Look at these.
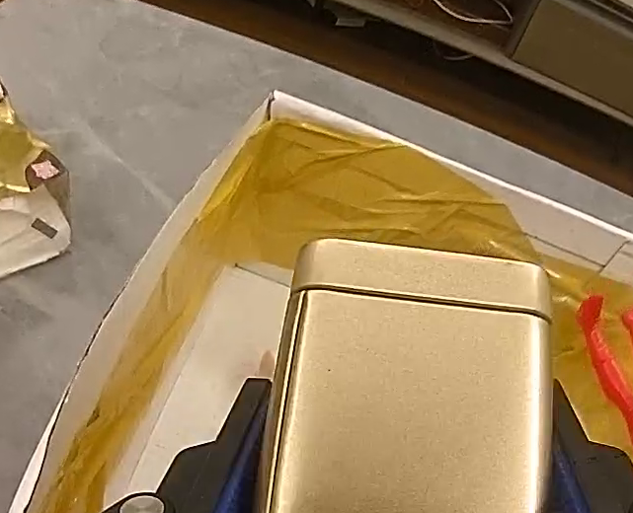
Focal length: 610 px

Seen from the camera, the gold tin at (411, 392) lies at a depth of 0.091 m.
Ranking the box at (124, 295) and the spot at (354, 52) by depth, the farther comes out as the spot at (354, 52).
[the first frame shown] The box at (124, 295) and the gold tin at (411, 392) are 0.116 m apart.
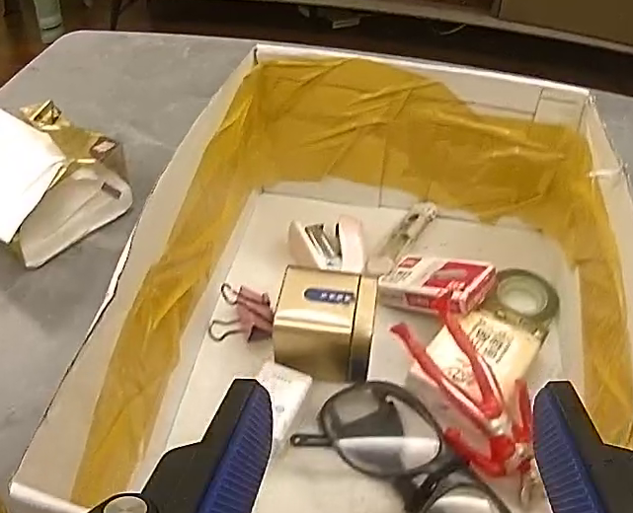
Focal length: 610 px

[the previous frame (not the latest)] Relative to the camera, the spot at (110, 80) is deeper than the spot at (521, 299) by 0.355 m.
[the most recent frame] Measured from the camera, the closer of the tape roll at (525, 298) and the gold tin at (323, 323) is the gold tin.
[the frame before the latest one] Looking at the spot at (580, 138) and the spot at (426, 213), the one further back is the spot at (580, 138).
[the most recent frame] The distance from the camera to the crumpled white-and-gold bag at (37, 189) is 0.368 m.
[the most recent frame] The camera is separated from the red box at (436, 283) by 0.341 m.
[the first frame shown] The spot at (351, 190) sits 0.294 m from the camera.
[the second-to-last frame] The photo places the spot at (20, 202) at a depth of 0.287 m.
